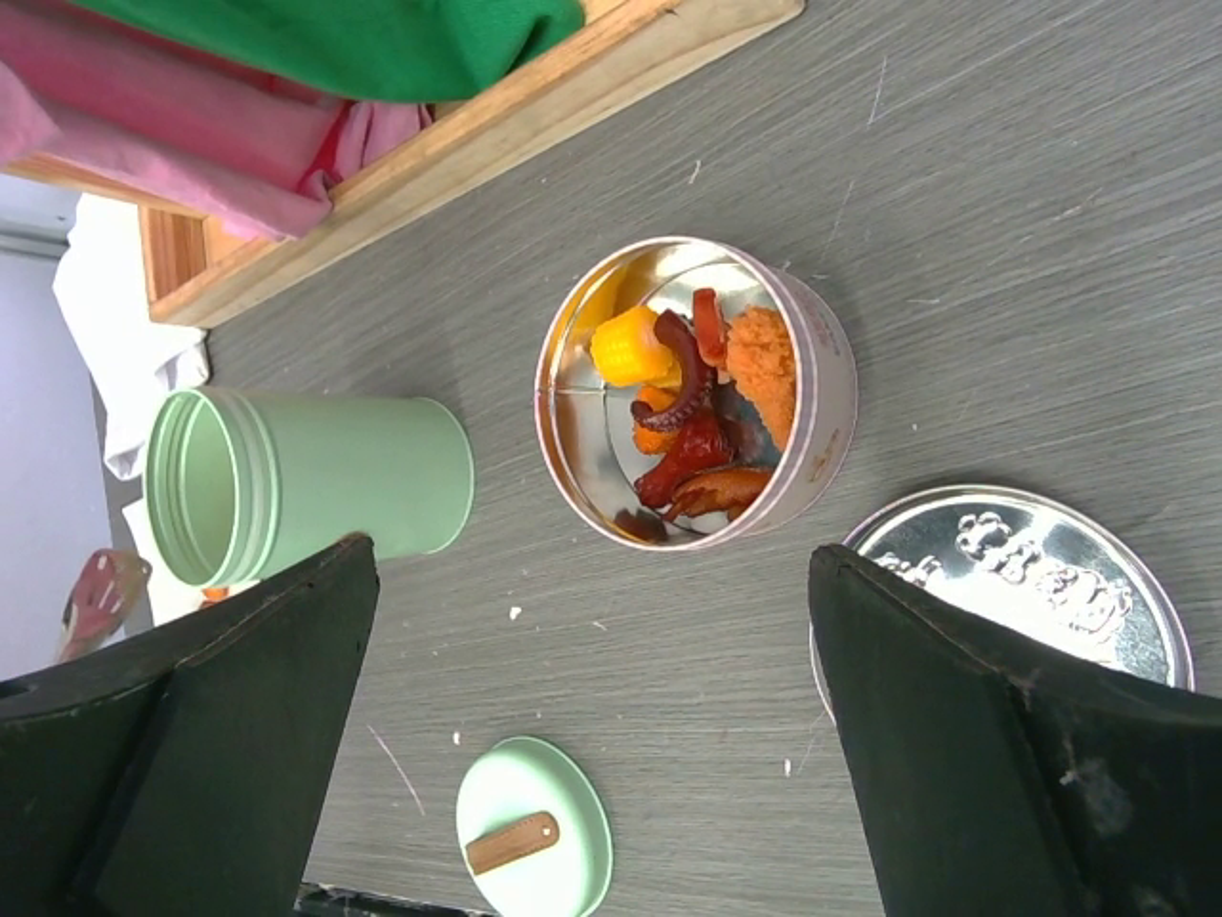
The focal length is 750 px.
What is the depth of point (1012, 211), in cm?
29.6
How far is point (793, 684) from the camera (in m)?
0.358
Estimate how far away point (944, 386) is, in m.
0.314
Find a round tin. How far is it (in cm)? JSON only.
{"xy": [1007, 554], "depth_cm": 30.0}
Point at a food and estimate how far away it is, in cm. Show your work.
Location: (631, 358)
Edge pixels: (615, 318), (643, 381)
Span in pixels = sqrt((643 - 615)^2 + (381 - 318)^2) = 69 px
Real span: about 3.3 cm
Depth = focal length * real span / span in pixels = 750 * 3.3 / 69 = 35.9 cm
